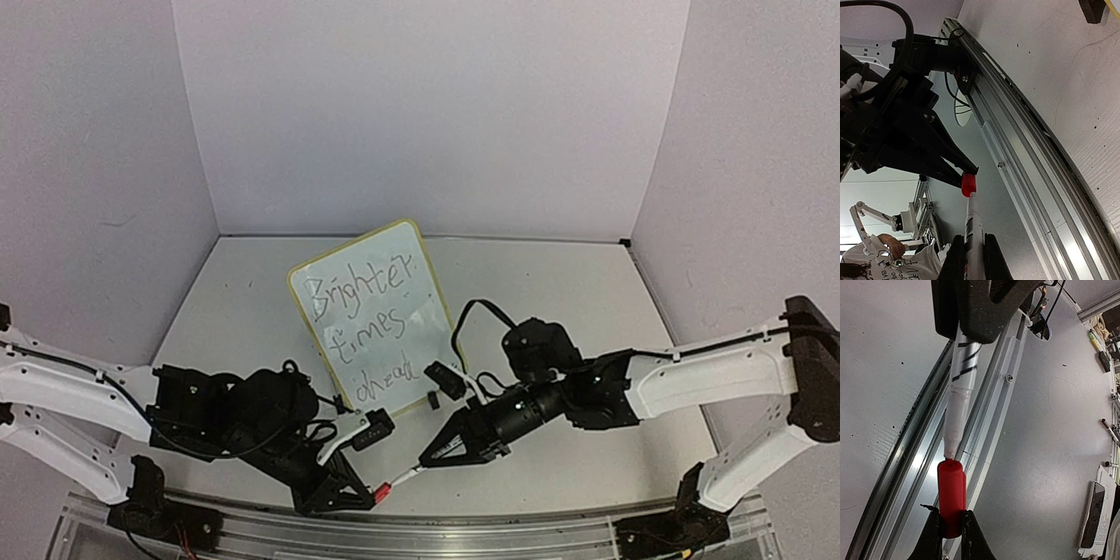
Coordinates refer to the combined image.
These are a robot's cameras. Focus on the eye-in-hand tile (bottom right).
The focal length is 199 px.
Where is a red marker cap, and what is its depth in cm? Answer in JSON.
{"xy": [951, 497], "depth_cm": 8.2}
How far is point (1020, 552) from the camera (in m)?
0.233
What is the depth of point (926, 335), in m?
0.238
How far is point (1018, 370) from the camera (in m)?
0.292
